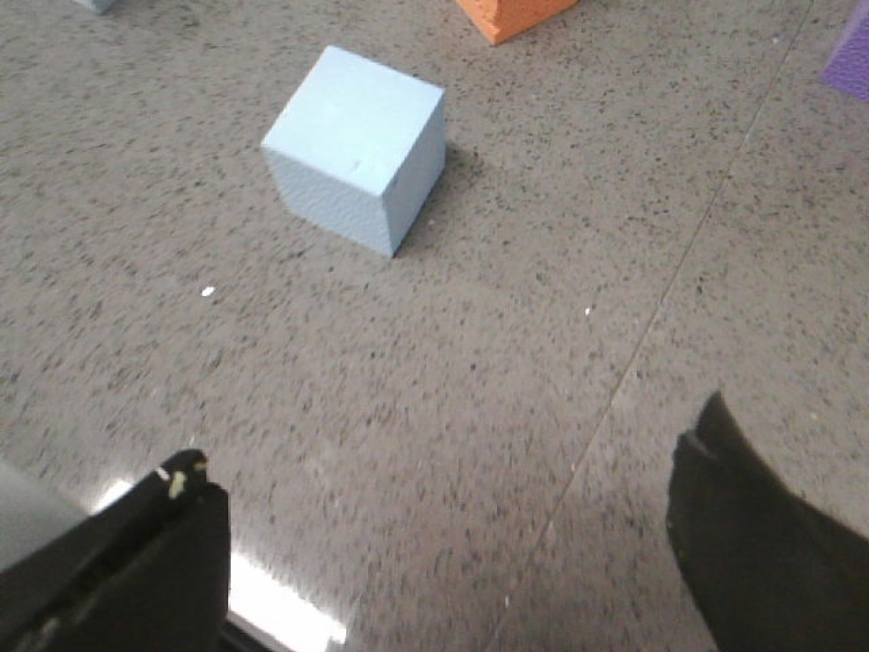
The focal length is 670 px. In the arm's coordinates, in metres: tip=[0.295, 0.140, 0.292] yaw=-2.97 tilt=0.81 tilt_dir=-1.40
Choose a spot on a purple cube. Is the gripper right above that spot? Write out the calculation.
Purple cube: pixel (846, 74)
Where the gripper would land: (450, 578)
Offset right in the image ≈ 0.218 m
Offset up in the image ≈ 0.246 m
Image right, in the arm's axes = (cos(yaw), sin(yaw)) = (cos(-2.97), sin(-2.97)) = (-0.985, -0.171)
Image up, in the arm's axes = (-sin(yaw), cos(yaw)) = (0.171, -0.985)
Move = offset right * image right + offset up * image up = 0.218 * (-0.985, -0.171) + 0.246 * (0.171, -0.985) = (-0.173, -0.280) m
New position = tip + move = (0.295, 0.140) + (-0.173, -0.280) = (0.122, -0.140) m
Length of the move = sqrt((-0.173)^2 + (-0.280)^2) = 0.329 m
Lined up (within 0.02 m)? 0.329 >= 0.02, so no
